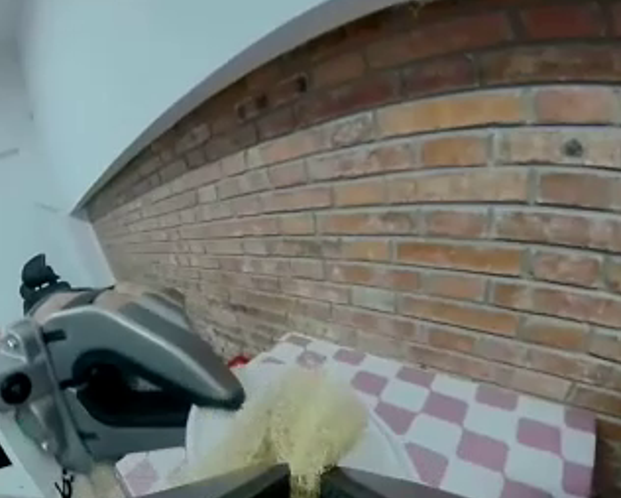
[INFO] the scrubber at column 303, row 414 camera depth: 9.5 centimetres
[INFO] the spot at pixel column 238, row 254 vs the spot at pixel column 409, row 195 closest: the spot at pixel column 409, row 195
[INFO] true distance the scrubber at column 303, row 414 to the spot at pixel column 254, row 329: 100.2 centimetres
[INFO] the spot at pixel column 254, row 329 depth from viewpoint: 104.8 centimetres
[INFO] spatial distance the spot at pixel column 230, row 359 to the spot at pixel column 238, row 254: 62.8 centimetres
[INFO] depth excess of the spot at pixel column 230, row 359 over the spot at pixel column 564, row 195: 93.9 centimetres
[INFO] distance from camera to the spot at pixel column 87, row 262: 227.8 centimetres
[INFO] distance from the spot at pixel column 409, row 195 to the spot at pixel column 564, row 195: 24.9 centimetres
